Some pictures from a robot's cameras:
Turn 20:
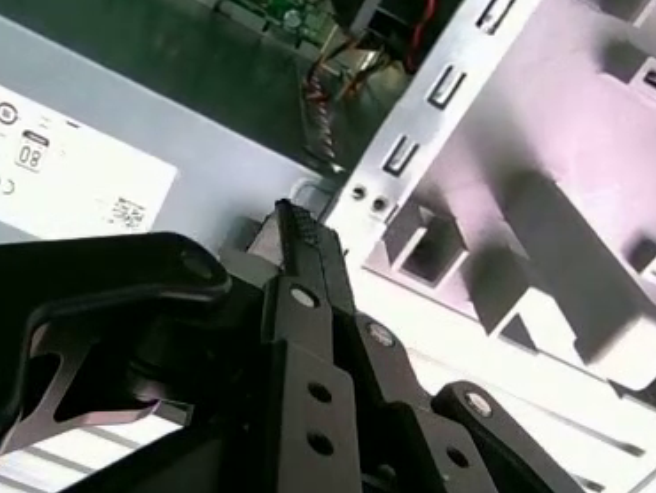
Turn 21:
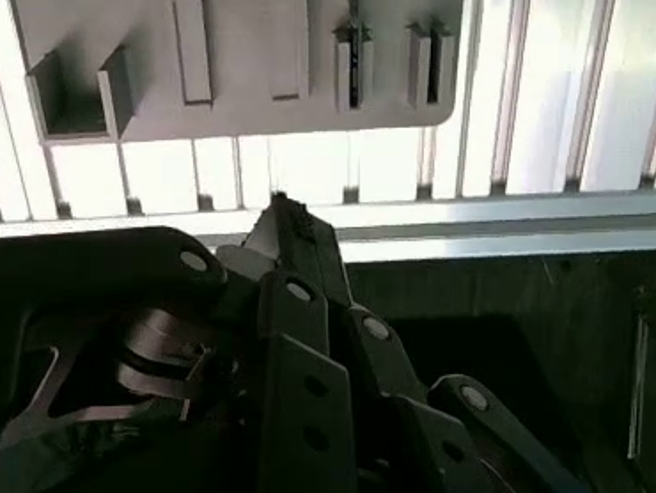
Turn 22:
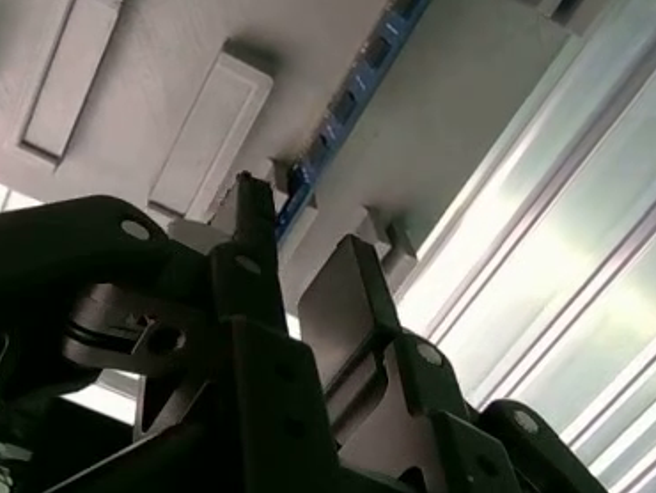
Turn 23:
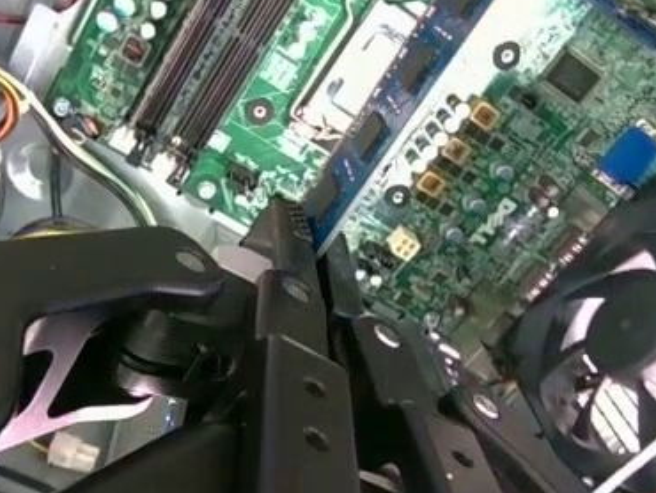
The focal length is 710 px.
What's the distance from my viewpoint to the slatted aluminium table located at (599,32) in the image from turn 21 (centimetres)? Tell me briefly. I'd say 35.9 centimeters.
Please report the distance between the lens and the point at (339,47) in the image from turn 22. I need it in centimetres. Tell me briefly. Its depth is about 21.4 centimeters.
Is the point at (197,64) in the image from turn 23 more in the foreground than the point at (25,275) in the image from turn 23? No.
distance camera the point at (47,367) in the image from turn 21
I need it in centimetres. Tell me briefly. 9.7 centimeters, roughly.
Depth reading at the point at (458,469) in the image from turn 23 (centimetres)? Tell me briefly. The point at (458,469) in the image from turn 23 sits about 9.1 centimeters away.
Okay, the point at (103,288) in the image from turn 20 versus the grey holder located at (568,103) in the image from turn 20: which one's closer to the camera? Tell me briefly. Should be the point at (103,288) in the image from turn 20.
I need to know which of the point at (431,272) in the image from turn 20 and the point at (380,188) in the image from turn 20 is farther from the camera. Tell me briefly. That's the point at (431,272) in the image from turn 20.
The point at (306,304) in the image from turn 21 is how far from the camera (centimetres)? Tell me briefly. I'd say 12.2 centimeters.
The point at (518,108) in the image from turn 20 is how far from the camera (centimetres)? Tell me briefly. Close to 37.1 centimeters.
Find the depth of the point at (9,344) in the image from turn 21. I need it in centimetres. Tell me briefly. Roughly 7.9 centimeters from the viewpoint.
